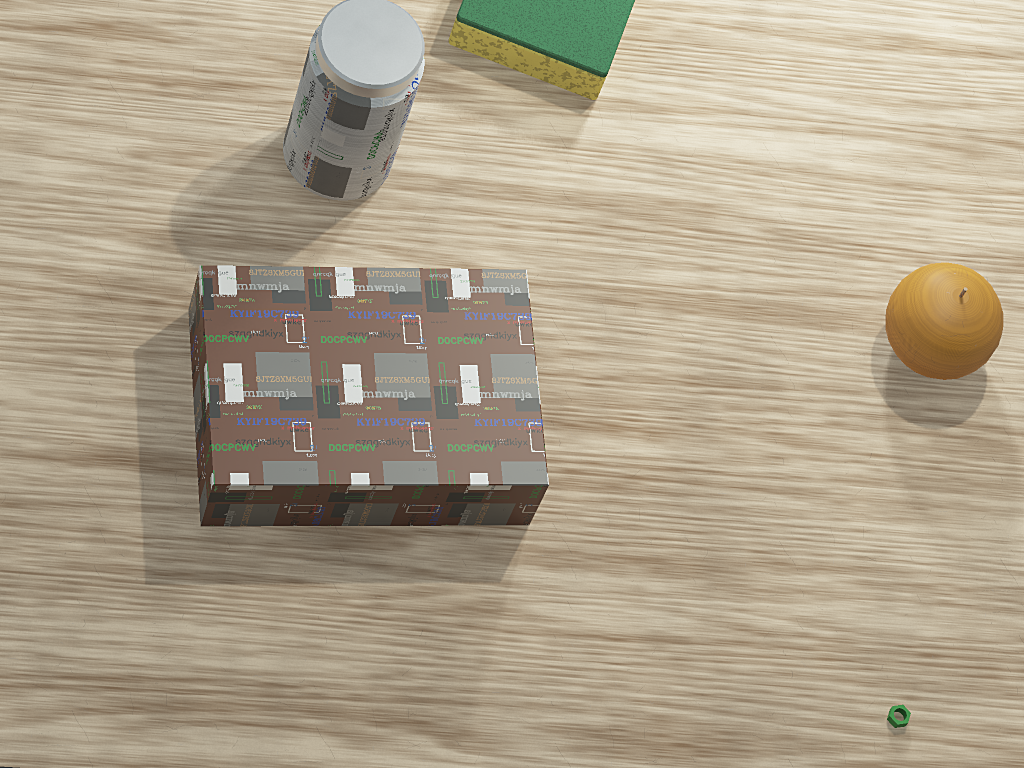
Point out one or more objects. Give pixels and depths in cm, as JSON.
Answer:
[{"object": "nut", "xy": [903, 712], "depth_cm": 228.5}]

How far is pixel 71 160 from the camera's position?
2.348 metres

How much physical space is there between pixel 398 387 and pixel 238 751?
0.829 feet

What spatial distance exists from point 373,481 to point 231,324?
0.138 meters

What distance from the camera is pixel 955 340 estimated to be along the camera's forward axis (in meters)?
2.347

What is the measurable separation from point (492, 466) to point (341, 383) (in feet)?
0.359

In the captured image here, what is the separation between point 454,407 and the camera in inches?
88.59

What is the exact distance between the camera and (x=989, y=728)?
229.6 cm

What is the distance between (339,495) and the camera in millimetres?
2224

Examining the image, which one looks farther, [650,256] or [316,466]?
[650,256]

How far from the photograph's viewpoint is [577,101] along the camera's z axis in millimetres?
2448

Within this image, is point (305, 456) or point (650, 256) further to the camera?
point (650, 256)

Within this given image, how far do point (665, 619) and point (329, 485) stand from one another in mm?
243

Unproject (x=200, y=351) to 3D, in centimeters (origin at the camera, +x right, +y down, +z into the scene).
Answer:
(-19.9, -2.1, 225.4)

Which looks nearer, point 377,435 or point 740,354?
point 377,435

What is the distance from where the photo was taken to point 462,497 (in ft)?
7.364

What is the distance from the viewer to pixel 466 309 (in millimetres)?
2283

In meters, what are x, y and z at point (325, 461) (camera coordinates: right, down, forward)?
(-0.117, 0.049, 2.215)
